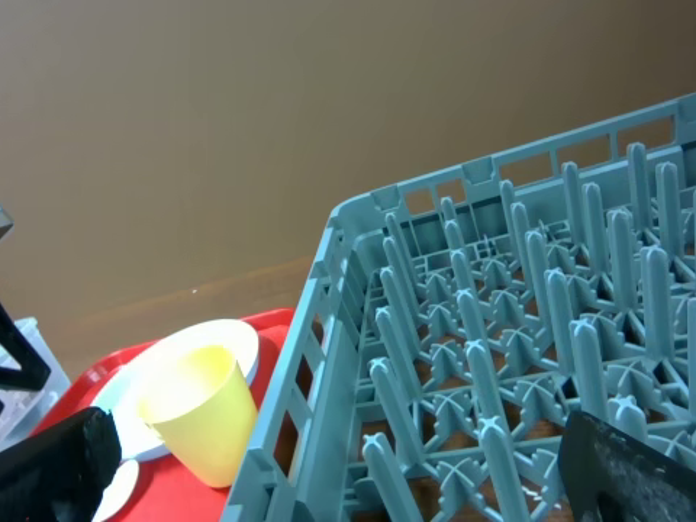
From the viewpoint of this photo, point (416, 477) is 29.3 cm away.
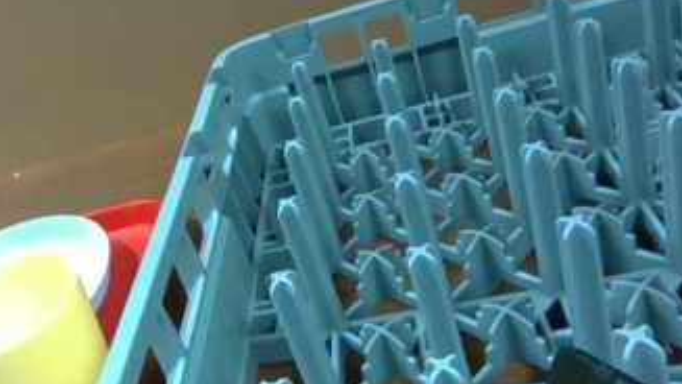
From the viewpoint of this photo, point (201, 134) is 37.7 cm away.
